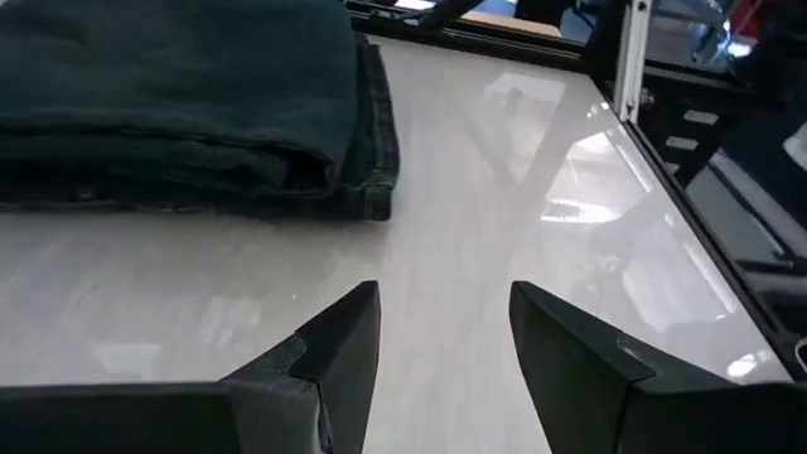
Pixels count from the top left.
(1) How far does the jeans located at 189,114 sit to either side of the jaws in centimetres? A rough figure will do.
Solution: 13 to the left
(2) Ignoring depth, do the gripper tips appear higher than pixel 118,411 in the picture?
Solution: yes
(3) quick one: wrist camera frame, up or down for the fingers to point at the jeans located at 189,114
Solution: up
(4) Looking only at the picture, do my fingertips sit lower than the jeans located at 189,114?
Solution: yes
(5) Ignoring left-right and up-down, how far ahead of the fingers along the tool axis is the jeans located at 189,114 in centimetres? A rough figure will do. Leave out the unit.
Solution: 13
